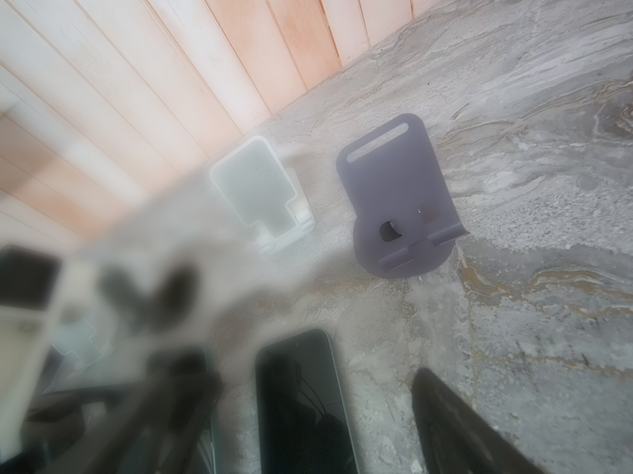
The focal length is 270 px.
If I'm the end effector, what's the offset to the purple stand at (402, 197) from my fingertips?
right: 0.076 m, up: 0.028 m, forward: 0.105 m

